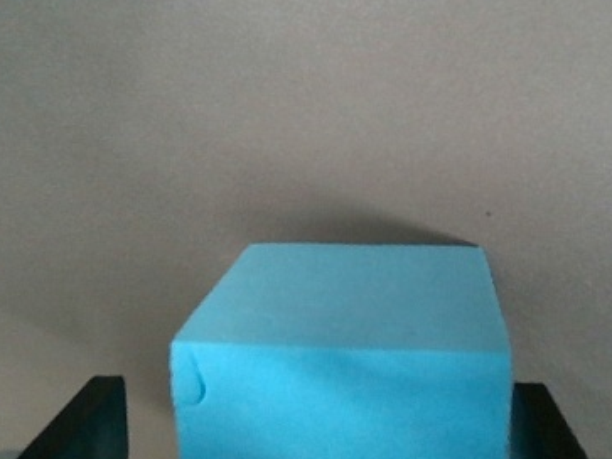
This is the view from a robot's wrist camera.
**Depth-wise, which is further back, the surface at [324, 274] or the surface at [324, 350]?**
the surface at [324, 274]

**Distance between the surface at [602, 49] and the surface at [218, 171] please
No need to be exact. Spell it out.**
ten centimetres

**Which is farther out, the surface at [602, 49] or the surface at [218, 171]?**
the surface at [218, 171]

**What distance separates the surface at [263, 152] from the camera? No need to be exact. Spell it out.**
seventeen centimetres

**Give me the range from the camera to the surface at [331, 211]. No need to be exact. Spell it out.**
seventeen centimetres

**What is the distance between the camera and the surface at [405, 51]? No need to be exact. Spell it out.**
sixteen centimetres

